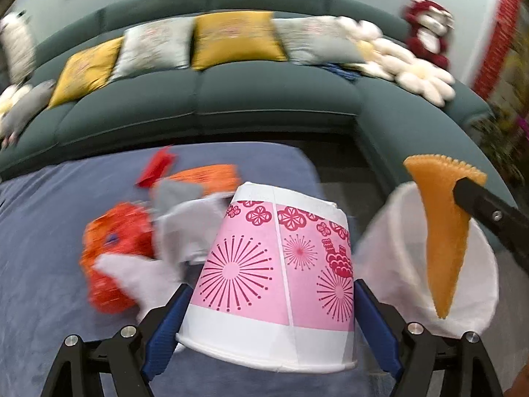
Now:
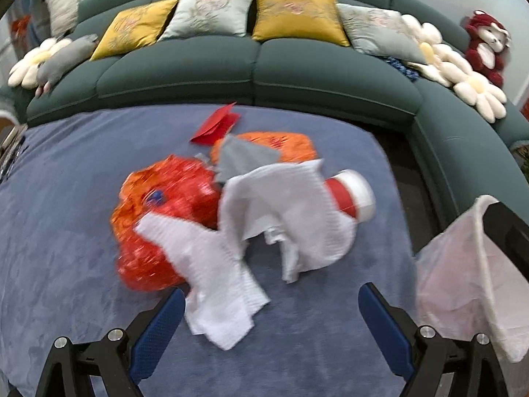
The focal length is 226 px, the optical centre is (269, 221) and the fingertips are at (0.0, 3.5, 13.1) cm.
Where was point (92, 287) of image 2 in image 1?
[75, 317]
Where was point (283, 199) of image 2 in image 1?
[199, 229]
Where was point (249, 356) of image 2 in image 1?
[198, 357]
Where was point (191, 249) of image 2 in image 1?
[136, 277]
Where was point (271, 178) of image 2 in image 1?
[187, 213]
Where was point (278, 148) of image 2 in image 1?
[205, 181]
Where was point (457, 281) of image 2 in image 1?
[381, 270]
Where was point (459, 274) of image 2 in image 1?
[382, 264]
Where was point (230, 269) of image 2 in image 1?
[171, 290]
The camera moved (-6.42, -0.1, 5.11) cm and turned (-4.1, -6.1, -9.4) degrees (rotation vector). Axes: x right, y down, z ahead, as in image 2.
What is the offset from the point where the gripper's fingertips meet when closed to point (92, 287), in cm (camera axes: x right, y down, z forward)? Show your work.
Same point in image 1: (75, 317)
Lens distortion: too large to triangulate
Estimated depth: about 20.0 cm
Right of the camera: about -21.3 cm
Down from the camera: about 8.0 cm
Offset = (right, down, depth) - fingertips = (-21.3, 8.0, 20.0) - (0.0, 3.5, 13.1) = (-21.3, 4.5, 6.9) cm
Between the fingers? no
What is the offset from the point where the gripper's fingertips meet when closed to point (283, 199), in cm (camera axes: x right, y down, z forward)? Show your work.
Same point in image 1: (199, 229)
Lens distortion: small
With the camera's turn undone = (199, 229) rotated by (4.1, 6.1, 9.4) degrees = (225, 204)
Shift in x = 225 - 283 = -58 px
Pixels from centre = 225 - 269 = -44 px
Depth = (focal length * move right - pixels from centre * move ahead) / shift = (226 * (-6.42) - (-44) * 5.11) / (-58) = (-1450.92 - (-224.84)) / (-58) = -1226.08 / (-58) = 21.1 cm
Right of the camera = (x - centre x) * depth / focal length = (283 - 269) * 21.1 / 226 = 1.3 cm
Down from the camera = (y - centre y) * depth / focal length = (199 - 221) * 21.1 / 226 = -2.1 cm
Offset = (right, down, depth) - fingertips = (1.3, -2.1, 21.1) - (0.0, 3.5, 13.1) = (1.3, -5.6, 8.0) cm
Between the fingers? no
